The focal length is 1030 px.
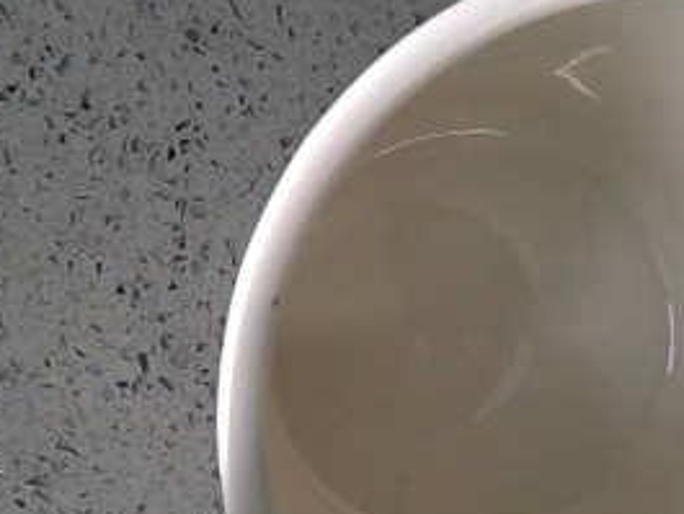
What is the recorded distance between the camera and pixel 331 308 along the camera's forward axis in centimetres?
18.0

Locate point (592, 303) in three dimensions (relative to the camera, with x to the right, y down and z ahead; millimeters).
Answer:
(44, 8, 186)

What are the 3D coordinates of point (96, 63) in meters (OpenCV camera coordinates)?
(-0.043, -0.033, 0.179)

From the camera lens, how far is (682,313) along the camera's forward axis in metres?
0.18

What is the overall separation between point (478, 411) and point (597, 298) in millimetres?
29

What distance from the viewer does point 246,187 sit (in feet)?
0.60

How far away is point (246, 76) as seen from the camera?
182mm

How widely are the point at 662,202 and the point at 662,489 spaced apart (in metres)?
0.05

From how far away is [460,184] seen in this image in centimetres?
18.2

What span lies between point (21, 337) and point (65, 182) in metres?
0.03

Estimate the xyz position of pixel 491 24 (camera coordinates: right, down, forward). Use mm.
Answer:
(14, -22, 99)

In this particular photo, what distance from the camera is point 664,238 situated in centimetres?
18.4

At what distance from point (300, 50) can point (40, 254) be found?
0.190ft

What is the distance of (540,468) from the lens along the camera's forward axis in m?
0.19

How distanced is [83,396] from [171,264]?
0.03 m

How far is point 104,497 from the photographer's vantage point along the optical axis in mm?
179

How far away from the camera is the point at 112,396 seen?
17.9cm
